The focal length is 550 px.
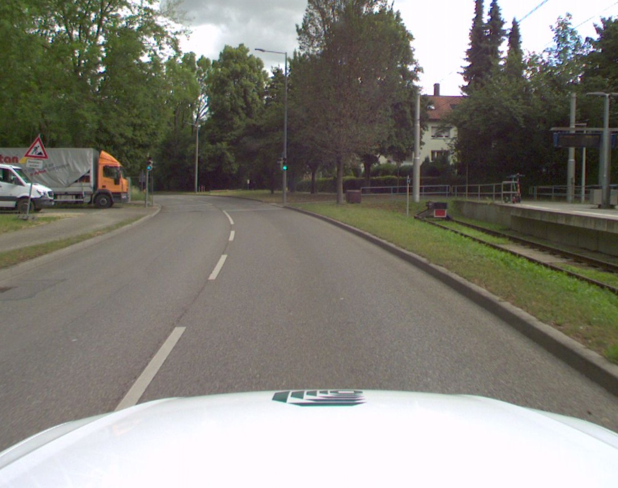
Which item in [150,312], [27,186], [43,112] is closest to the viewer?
[150,312]

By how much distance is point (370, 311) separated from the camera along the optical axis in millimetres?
6677

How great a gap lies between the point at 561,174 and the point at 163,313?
39103 millimetres

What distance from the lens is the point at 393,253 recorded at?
11.7 metres

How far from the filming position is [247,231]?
690 inches

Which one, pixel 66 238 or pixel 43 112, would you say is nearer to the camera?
pixel 66 238

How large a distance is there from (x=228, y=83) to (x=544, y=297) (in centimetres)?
7394

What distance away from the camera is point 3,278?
930 cm

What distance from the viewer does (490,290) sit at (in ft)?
22.6

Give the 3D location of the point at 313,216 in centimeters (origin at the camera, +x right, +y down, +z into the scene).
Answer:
(21, -126, 2437)

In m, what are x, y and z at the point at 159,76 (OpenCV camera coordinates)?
(-10.22, -11.26, 36.66)

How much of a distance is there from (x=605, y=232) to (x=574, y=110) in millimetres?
20020

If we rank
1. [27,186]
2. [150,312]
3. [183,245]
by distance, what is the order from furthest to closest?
1. [27,186]
2. [183,245]
3. [150,312]

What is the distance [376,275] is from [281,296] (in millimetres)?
2074

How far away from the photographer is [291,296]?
758 cm

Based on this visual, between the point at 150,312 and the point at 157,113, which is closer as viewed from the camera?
the point at 150,312

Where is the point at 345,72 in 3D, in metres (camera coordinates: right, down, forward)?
(1.82, -8.63, 27.34)

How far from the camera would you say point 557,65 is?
41.7m

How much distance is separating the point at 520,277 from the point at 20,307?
6539 mm

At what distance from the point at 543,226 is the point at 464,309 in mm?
15065

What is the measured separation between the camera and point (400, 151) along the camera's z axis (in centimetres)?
4163

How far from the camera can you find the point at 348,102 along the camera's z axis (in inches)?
1065

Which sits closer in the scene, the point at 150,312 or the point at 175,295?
the point at 150,312
